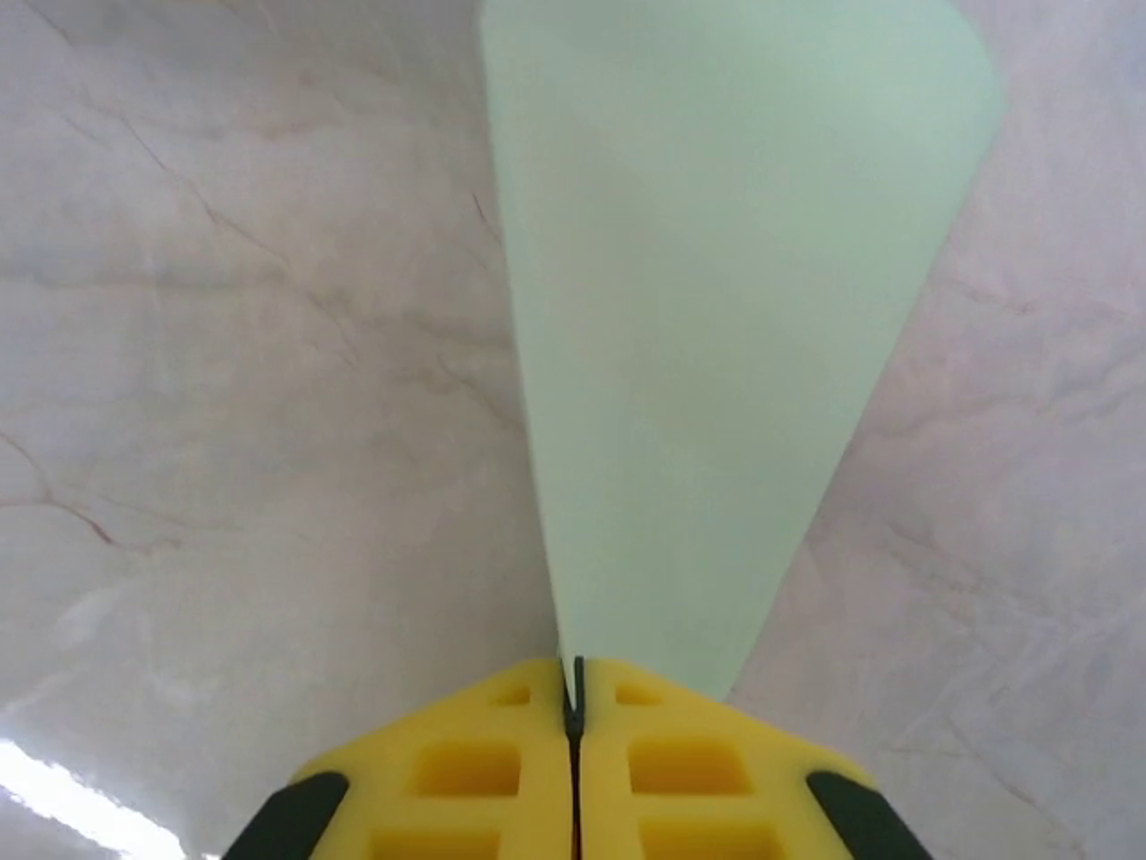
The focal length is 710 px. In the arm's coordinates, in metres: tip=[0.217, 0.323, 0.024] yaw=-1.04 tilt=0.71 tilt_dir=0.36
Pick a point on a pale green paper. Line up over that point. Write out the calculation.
Pale green paper: pixel (735, 178)
Going straight down, the gripper lands at: (561, 686)
Gap right in the picture ≈ 0.032 m
Gap up in the picture ≈ 0.087 m
Picture right, in the arm's axes = (cos(yaw), sin(yaw)) = (cos(-1.04), sin(-1.04)) = (0.506, -0.862)
Picture up, in the arm's axes = (-sin(yaw), cos(yaw)) = (0.862, 0.506)
Move = gap right * picture right + gap up * picture up = 0.032 * (0.506, -0.862) + 0.087 * (0.862, 0.506) = (0.091, 0.016) m
Target = tip + move = (0.217, 0.323) + (0.091, 0.016) = (0.308, 0.339) m
Distance to move = sqrt(0.091^2 + 0.016^2) = 0.092 m
Lined up before moving (within 0.02 m)? 0.092 >= 0.02, so no
